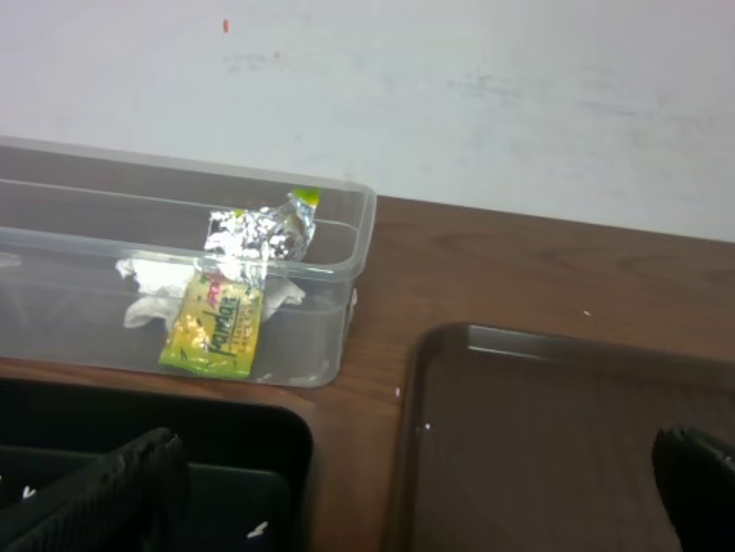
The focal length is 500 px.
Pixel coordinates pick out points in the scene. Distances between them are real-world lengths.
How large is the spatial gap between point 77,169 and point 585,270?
46.7 centimetres

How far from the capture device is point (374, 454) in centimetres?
29.3

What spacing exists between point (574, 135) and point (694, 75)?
5.50 inches

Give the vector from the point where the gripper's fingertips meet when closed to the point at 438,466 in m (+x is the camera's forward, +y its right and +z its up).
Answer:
(0.191, 0.033, -0.077)

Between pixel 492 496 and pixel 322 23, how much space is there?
482mm

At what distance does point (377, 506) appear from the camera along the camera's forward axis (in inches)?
10.40

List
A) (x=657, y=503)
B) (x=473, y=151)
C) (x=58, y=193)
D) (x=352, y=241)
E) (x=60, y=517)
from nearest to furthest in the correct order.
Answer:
(x=60, y=517)
(x=657, y=503)
(x=352, y=241)
(x=58, y=193)
(x=473, y=151)

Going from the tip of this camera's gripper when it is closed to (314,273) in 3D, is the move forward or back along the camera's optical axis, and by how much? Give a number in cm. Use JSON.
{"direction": "forward", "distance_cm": 17.8}

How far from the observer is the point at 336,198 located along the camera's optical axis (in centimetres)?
37.0

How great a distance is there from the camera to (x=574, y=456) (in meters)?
0.297

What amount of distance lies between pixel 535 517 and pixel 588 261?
1.110 feet

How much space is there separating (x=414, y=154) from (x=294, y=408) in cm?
37.1

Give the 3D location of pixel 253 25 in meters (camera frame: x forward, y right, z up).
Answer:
(0.538, -0.119, 0.265)

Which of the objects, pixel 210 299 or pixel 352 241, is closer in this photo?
pixel 210 299

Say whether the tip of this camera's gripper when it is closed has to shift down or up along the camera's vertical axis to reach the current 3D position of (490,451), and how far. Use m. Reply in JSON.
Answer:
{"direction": "down", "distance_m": 0.073}

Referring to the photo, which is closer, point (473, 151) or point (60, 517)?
point (60, 517)

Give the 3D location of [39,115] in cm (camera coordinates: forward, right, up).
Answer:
(61.4, -37.8, 18.6)

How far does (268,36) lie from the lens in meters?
0.543

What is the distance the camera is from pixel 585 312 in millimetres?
437

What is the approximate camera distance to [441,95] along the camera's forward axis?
0.554m

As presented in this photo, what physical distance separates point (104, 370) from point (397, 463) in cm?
19.8

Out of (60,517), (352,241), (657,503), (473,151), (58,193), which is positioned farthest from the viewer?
(473,151)

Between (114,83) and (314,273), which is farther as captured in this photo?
(114,83)

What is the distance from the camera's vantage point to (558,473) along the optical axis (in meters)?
0.285

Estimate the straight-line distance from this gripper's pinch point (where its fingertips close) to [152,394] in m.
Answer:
0.207

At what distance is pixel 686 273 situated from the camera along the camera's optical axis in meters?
0.519

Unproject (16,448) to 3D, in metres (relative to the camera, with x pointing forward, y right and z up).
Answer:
(0.280, -0.184, -0.091)
